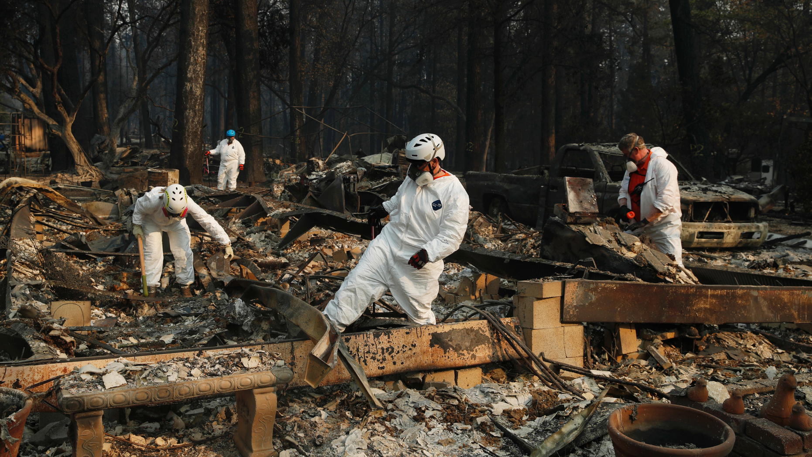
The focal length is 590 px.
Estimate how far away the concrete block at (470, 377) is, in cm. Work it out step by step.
Edge pixels: (455, 377), (481, 377)
Real size ~ 20.0 cm
Size in the image = 481 - 455 = 26 px
Distance = focal length * real size / size in the image = 590 * 20.0 / 26 = 453.8 cm
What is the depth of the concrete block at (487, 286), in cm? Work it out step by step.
Edge pixels: (473, 283), (499, 283)
Real size ~ 30.5 cm
Size in the image = 499 - 473 = 26 px
Distance = focal length * real size / size in the image = 590 * 30.5 / 26 = 692.1 cm
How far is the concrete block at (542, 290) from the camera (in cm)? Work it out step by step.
Edge pixels: (517, 289), (562, 289)
Real size ~ 34.9 cm
Size in the image = 562 - 517 = 45 px
Distance = focal length * real size / size in the image = 590 * 34.9 / 45 = 457.6 cm
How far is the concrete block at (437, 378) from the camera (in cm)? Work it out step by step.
Edge pixels: (422, 381), (455, 378)
Real size ~ 24.0 cm
Size in the image = sqrt((455 - 422)**2 + (381 - 378)**2) = 33 px
Distance = focal length * real size / size in the image = 590 * 24.0 / 33 = 429.1 cm
